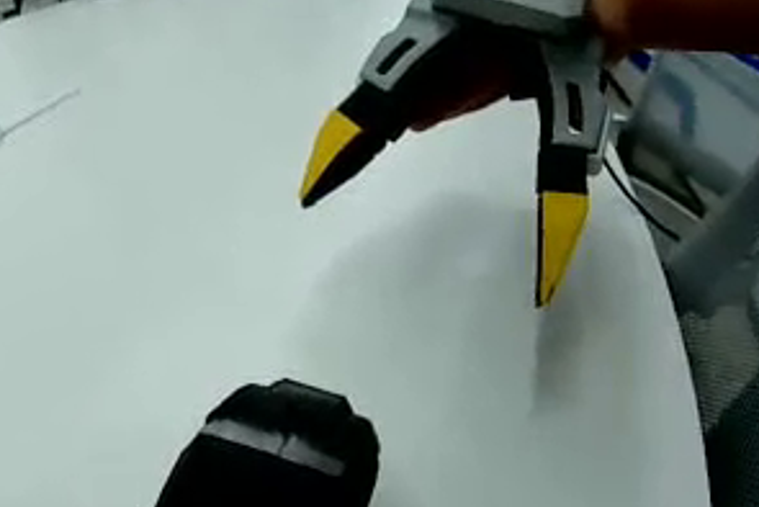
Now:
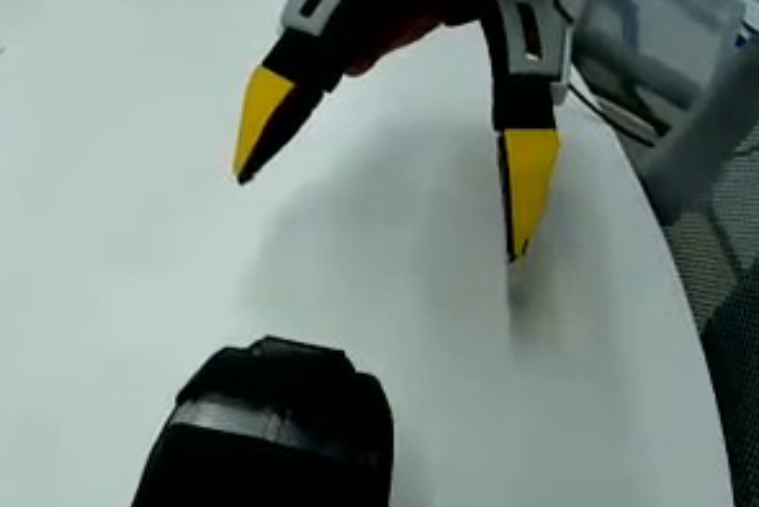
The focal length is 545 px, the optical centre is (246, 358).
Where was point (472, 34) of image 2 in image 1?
[529, 110]
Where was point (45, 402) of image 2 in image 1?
[95, 411]
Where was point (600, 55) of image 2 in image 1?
[652, 143]
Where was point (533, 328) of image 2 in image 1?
[554, 389]
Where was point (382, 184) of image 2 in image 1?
[425, 249]
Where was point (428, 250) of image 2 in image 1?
[461, 313]
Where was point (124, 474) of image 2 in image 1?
[160, 482]
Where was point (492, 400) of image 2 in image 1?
[505, 452]
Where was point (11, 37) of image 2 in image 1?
[92, 76]
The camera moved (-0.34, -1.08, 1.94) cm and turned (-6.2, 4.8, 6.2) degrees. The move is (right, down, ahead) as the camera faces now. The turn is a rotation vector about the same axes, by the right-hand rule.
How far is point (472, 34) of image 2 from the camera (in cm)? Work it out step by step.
In image 1: (529, 110)
Lens distortion: too large to triangulate
Depth ~ 45.3 cm
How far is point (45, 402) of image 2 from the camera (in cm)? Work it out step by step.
In image 1: (95, 411)
Lens distortion: too large to triangulate
Depth ~ 19.6 cm
